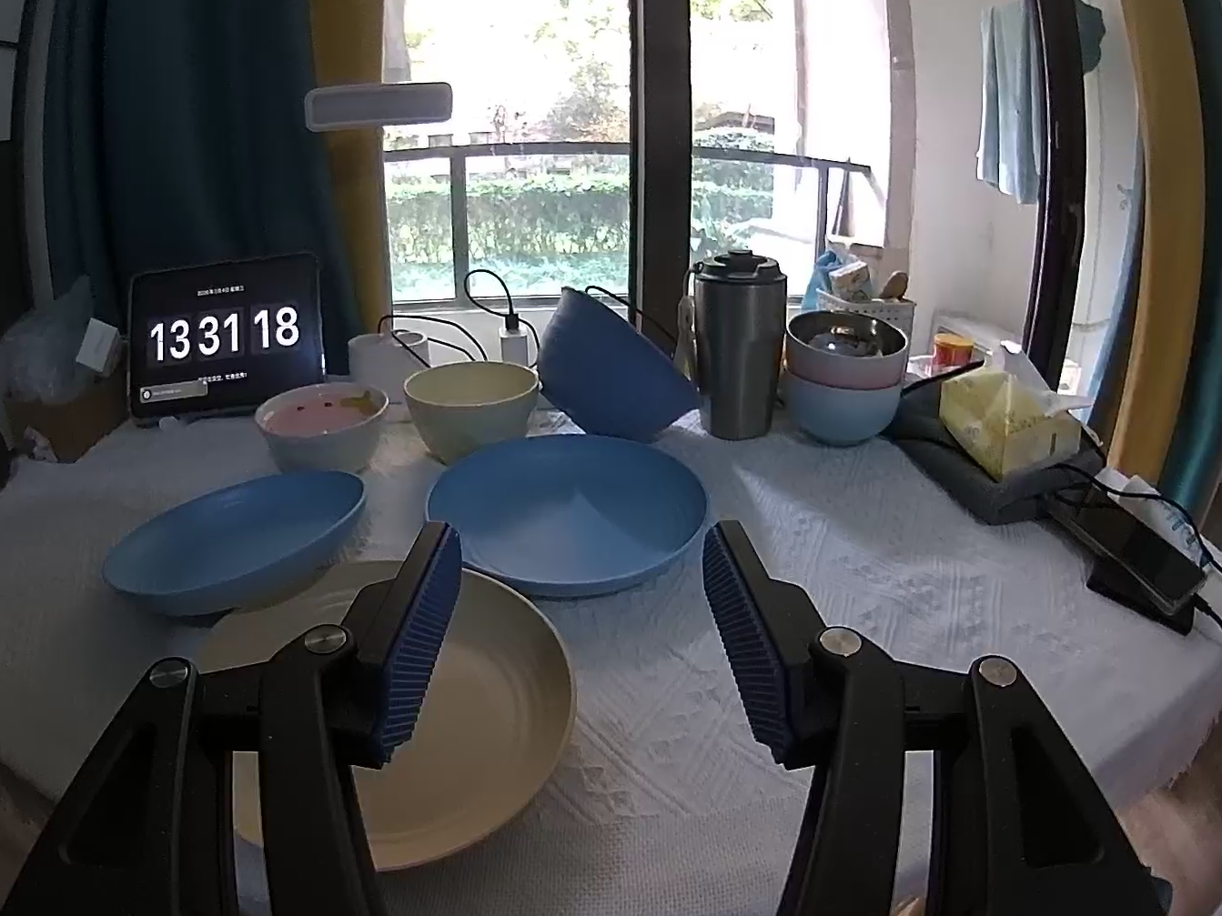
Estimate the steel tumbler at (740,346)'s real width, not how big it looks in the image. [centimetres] That'd be about 8.0 cm.
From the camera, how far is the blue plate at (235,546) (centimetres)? 32.8 cm or so.
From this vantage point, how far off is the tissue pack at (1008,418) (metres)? Roughly 0.356 m from the viewpoint.
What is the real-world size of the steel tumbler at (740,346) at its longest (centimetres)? Approximately 17.7 cm.
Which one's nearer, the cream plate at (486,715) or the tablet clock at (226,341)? It looks like the cream plate is nearer.
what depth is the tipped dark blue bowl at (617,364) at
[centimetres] 44.1 cm.
